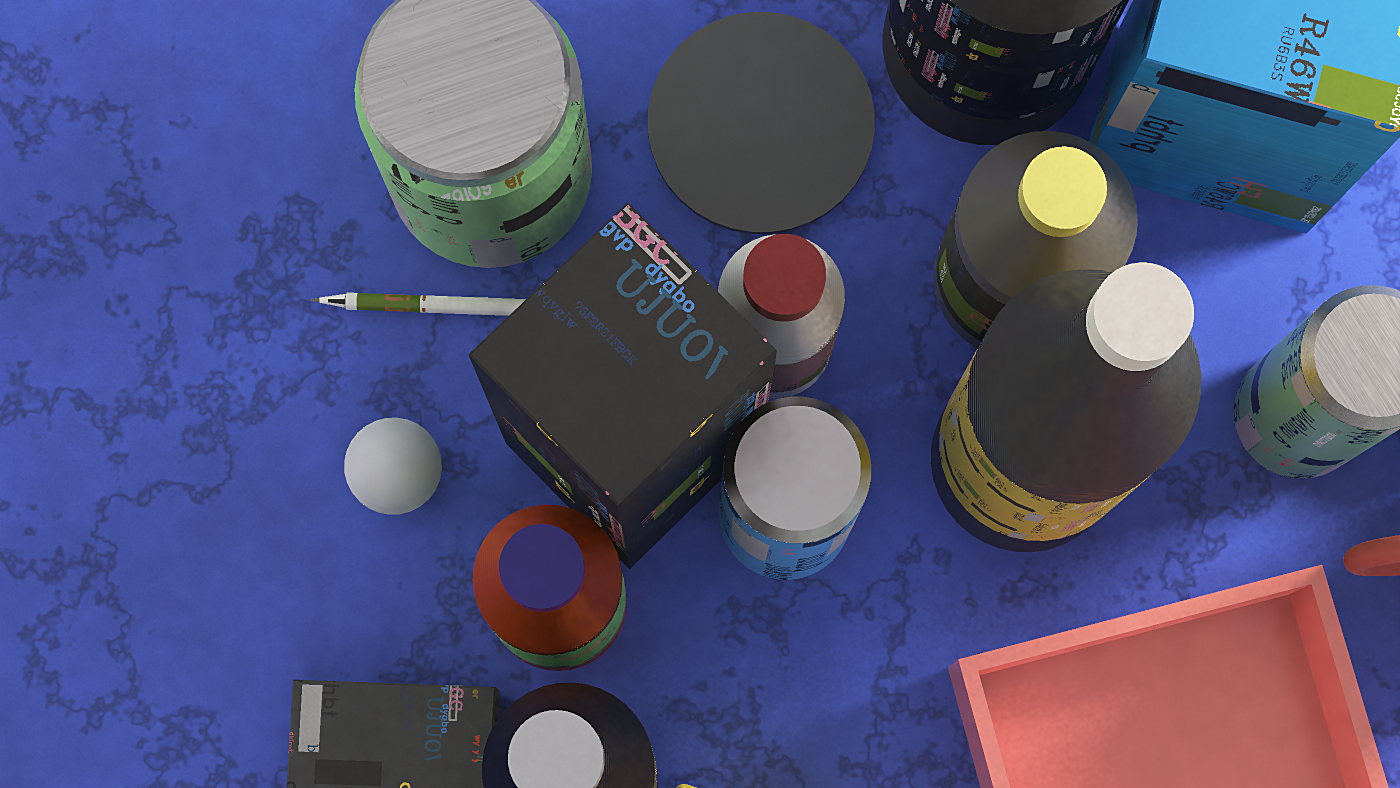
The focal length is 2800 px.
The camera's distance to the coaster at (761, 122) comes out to 115.1 cm.
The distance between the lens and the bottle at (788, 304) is 101.2 cm.
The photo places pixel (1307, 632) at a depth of 110.6 cm.
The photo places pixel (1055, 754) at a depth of 110.9 cm.
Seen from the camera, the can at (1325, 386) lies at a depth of 100.2 cm.
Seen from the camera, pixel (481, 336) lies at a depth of 114.0 cm.
